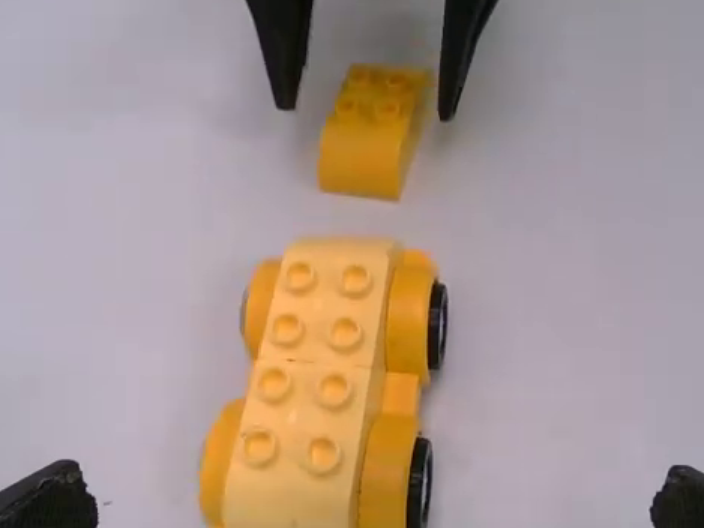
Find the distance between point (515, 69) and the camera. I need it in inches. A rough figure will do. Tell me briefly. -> 10 in from the camera.
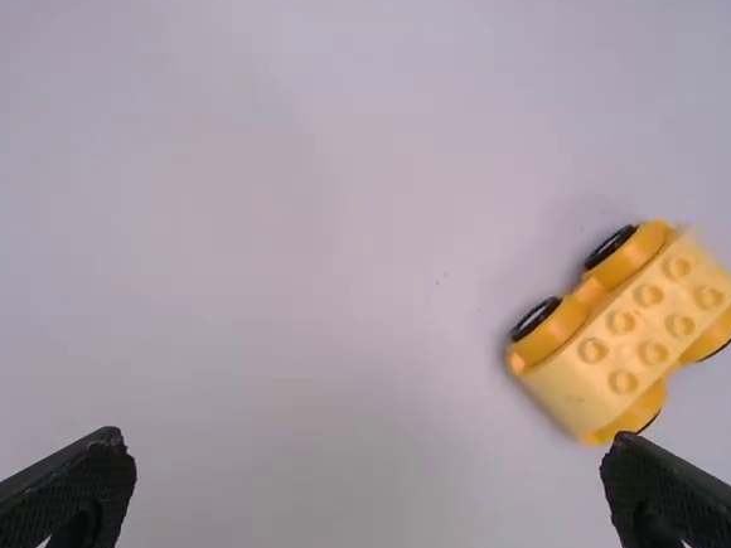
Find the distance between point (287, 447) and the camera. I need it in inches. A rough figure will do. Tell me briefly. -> 9 in from the camera.
